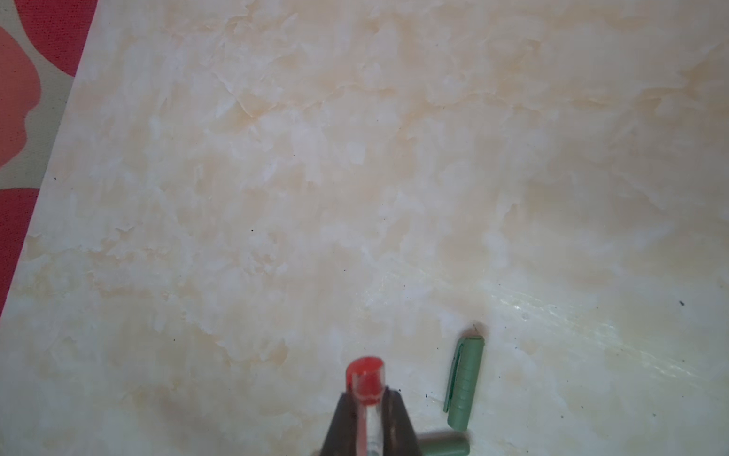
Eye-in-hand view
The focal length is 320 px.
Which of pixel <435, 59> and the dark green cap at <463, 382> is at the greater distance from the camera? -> pixel <435, 59>
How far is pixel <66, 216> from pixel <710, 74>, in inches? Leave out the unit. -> 23
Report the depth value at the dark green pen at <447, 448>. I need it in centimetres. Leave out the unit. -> 21
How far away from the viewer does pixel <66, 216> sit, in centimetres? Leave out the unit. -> 36
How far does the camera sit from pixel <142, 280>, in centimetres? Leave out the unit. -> 32
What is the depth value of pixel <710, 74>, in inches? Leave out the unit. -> 7
